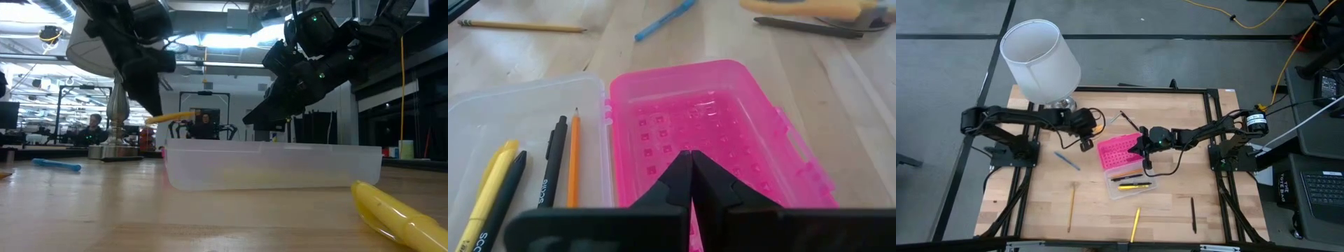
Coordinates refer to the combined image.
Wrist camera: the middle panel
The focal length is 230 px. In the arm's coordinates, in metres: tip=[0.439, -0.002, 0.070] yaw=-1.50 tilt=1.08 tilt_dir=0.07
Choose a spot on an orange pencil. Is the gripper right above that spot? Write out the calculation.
Orange pencil: pixel (574, 157)
Where the gripper would land: (686, 217)
Error right in the image ≈ -0.092 m
Error up in the image ≈ 0.045 m
Image right, in the arm's axes = (cos(yaw), sin(yaw)) = (cos(-1.50), sin(-1.50)) = (0.071, -0.997)
Image up, in the arm's axes = (-sin(yaw), cos(yaw)) = (0.997, 0.071)
Move = error right * image right + error up * image up = -0.092 * (0.071, -0.997) + 0.045 * (0.997, 0.071) = (0.038, 0.095) m
Target = tip + move = (0.439, -0.002) + (0.038, 0.095) = (0.477, 0.093) m
Length of the move = sqrt(0.038^2 + 0.095^2) = 0.102 m
Lined up (within 0.02 m)? 0.102 >= 0.02, so no
